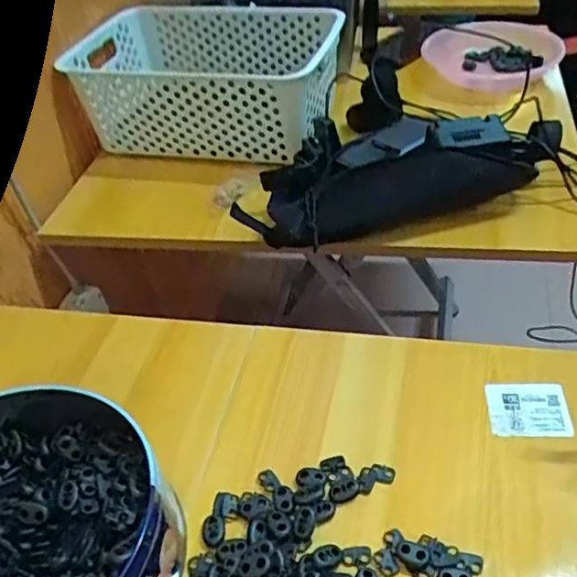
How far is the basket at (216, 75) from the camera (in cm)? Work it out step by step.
Opposite edges: (53, 66), (335, 75)
Actual span ≈ 36.8 cm
Apparent span = sqrt((335 - 53)^2 + (75 - 66)^2) = 282 px
Focal length ≈ 600 px
Distance from the camera = focal length * actual span / apparent span = 600 * 36.8 / 282 = 78.3 cm
